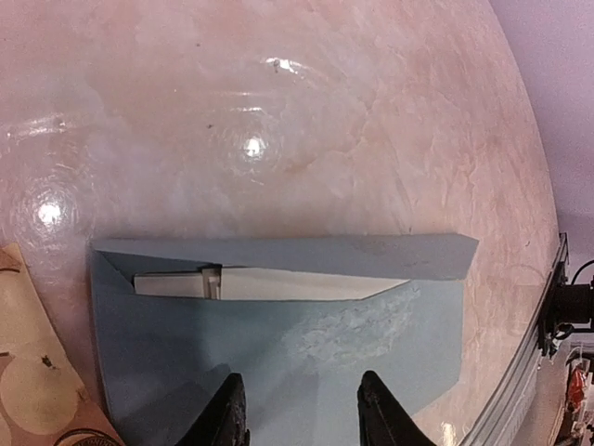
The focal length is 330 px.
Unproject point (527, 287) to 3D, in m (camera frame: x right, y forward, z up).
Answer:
(0.274, 0.321, -0.076)

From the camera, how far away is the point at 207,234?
0.113m

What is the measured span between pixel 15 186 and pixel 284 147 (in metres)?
0.105

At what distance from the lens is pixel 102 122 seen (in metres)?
0.094

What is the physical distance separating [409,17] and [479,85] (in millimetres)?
122

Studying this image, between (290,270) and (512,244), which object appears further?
(512,244)

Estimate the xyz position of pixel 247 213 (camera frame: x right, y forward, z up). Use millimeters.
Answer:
(-19, 123, 4)

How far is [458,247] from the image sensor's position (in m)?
0.208

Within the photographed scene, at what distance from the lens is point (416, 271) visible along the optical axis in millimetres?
165

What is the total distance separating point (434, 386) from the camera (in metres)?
0.185

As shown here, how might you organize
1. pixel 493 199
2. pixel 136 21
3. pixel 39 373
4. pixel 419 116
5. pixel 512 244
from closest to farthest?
pixel 39 373 → pixel 136 21 → pixel 419 116 → pixel 493 199 → pixel 512 244

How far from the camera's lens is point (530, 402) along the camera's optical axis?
1.088ft

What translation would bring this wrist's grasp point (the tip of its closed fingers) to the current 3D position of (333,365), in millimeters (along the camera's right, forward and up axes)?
(15, 44, -13)

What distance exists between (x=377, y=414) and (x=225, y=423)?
3.7 cm

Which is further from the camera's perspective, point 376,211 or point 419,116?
point 419,116

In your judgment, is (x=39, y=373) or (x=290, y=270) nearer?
(x=39, y=373)

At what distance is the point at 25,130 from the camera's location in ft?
0.255

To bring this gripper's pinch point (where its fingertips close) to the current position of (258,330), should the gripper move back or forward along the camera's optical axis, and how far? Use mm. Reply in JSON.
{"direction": "forward", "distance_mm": 25}

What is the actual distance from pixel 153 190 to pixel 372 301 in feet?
0.361

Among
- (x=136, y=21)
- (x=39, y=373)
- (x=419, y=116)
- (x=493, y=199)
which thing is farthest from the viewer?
(x=493, y=199)

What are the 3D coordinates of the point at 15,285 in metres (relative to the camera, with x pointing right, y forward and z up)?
(-0.086, 0.073, -0.019)

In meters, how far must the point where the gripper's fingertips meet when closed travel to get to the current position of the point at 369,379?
0.022

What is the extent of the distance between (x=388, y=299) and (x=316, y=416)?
2.69 inches

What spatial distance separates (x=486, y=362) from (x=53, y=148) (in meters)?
0.326

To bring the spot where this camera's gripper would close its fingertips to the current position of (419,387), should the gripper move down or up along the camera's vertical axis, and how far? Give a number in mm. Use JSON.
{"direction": "down", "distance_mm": 50}

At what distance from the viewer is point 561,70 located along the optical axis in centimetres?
42.8

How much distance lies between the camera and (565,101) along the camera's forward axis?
1.461ft
